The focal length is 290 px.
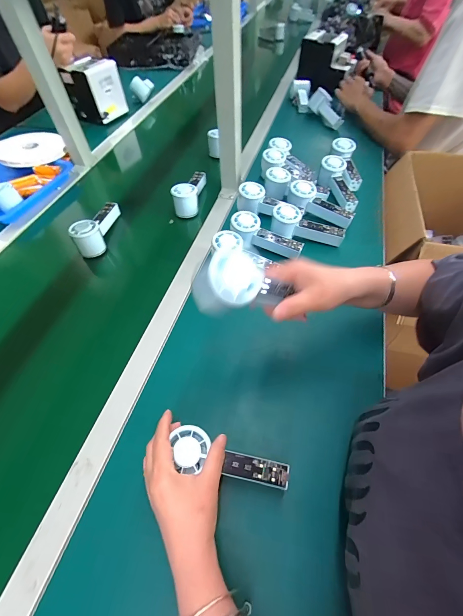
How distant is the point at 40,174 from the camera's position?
2.386 feet

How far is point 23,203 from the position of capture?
68.4cm

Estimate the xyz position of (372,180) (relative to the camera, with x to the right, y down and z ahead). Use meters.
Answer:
(0.490, -0.442, 0.989)

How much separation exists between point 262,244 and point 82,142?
596 mm

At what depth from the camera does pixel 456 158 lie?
0.733 meters

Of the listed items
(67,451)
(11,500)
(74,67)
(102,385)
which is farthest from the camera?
(74,67)

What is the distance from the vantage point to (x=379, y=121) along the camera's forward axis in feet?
2.998

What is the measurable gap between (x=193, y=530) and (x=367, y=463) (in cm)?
18.5

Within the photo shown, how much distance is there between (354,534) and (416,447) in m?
0.099

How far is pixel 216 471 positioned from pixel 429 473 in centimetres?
20.0

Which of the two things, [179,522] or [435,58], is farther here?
[435,58]

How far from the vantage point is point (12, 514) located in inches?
16.02

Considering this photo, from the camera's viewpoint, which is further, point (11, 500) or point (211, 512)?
point (11, 500)

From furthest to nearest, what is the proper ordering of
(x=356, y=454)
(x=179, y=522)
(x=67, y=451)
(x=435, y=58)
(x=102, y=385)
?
(x=435, y=58) → (x=102, y=385) → (x=67, y=451) → (x=356, y=454) → (x=179, y=522)

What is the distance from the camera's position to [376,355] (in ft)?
1.506

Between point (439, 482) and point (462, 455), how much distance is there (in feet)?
0.093

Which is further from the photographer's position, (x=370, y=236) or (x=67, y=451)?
(x=370, y=236)

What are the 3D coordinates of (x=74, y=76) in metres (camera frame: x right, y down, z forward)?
(-0.468, -0.689, 0.848)

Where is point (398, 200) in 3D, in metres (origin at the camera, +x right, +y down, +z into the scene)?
(0.488, -0.315, 0.834)

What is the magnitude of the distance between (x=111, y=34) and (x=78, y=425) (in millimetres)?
1929

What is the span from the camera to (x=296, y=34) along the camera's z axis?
2.001m

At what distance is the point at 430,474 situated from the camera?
0.234 meters

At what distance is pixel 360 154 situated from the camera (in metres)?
0.930
